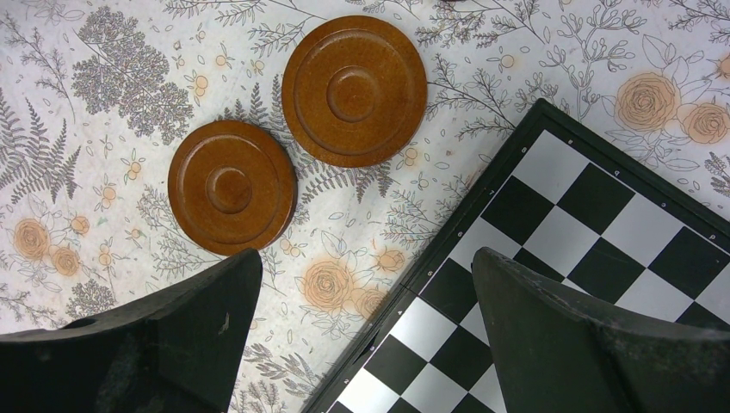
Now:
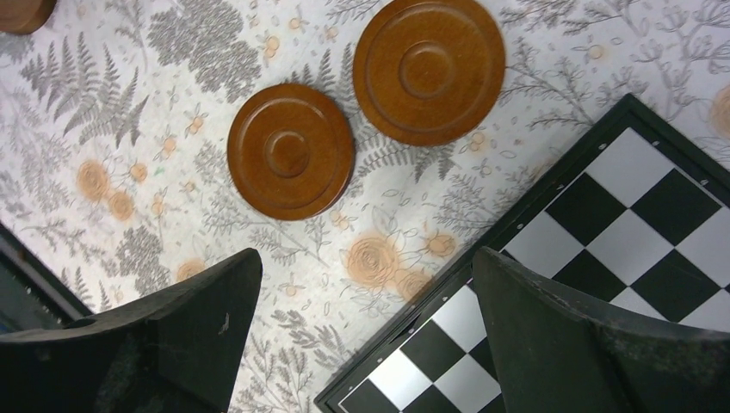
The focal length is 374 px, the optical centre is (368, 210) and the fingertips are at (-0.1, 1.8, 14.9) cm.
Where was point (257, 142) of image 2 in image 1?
[198, 181]
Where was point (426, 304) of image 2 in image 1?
[383, 320]
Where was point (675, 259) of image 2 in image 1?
[603, 247]
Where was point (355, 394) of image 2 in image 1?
out of view
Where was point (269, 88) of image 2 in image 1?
[204, 126]
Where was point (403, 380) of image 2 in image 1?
[371, 398]
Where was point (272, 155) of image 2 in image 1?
[215, 192]
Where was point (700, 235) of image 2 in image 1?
[620, 222]
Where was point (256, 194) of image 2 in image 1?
[203, 233]
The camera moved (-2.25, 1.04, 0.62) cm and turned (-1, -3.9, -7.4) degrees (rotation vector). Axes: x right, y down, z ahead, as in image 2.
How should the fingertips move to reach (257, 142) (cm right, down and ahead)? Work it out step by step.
Match in image 1: (198, 181)
Lens distortion: small
Without the rotation = (198, 181) rotated by (1, 3.9, 7.4) degrees = (233, 156)
Parallax in x = 233 − 257 = -24 px
Pixels from centre = 233 − 368 = -135 px
Depth = (focal length × move right − pixels from centre × move ahead) ÷ parallax = (374 × (-2.25) − (-135) × 0.62) ÷ (-24) = (-841.5 − (-83.7)) ÷ (-24) = -757.8 ÷ (-24) = 31.6 cm
Right of the camera = (x − centre x) × depth ÷ focal length = (257 − 368) × 31.6 ÷ 374 = -9.4 cm
Down from the camera = (y − centre y) × depth ÷ focal length = (142 − 210) × 31.6 ÷ 374 = -5.7 cm
Offset = (right, down, depth) − fingertips = (-9.4, -5.7, 31.6) − (-0.1, 1.8, 14.9) = (-9.3, -7.5, 16.7) cm
Is that point where the fingertips would close? no
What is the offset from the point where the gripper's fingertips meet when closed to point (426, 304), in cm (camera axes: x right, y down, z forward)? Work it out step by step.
Match in image 1: (383, 320)
Lens distortion: small
Without the rotation = (383, 320) rotated by (1, 3.9, 7.4) degrees = (395, 316)
Parallax in x = 395 − 426 = -31 px
Pixels from centre = 395 − 368 = 27 px
Depth = (focal length × move right − pixels from centre × move ahead) ÷ parallax = (374 × (-2.25) − 27 × 0.62) ÷ (-31) = (-841.5 − 16.74) ÷ (-31) = -858.24 ÷ (-31) = 27.7 cm
Right of the camera = (x − centre x) × depth ÷ focal length = (426 − 368) × 27.7 ÷ 374 = 4.3 cm
Down from the camera = (y − centre y) × depth ÷ focal length = (304 − 210) × 27.7 ÷ 374 = 7.0 cm
Offset = (right, down, depth) − fingertips = (4.3, 7.0, 27.7) − (-0.1, 1.8, 14.9) = (4.4, 5.2, 12.8) cm
Is that point where the fingertips would close? no
